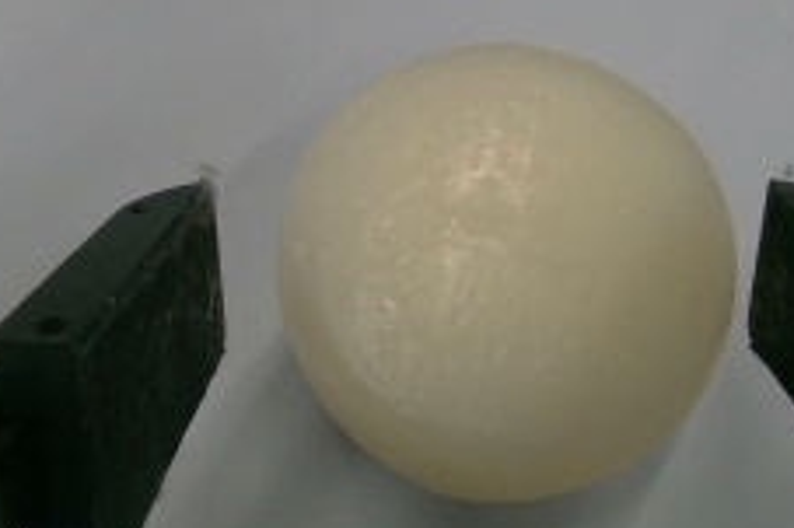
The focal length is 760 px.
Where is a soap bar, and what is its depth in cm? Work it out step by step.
Location: (505, 267)
Edges: (278, 274), (732, 274)
Span in the image = 732 − 278 = 454 px
True span ≈ 6.2 cm
Distance from the camera = focal length × true span ÷ span in the image = 760 × 6.2 ÷ 454 = 10.4 cm
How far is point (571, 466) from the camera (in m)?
0.10
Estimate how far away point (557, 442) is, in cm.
9.5
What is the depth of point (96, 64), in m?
0.15
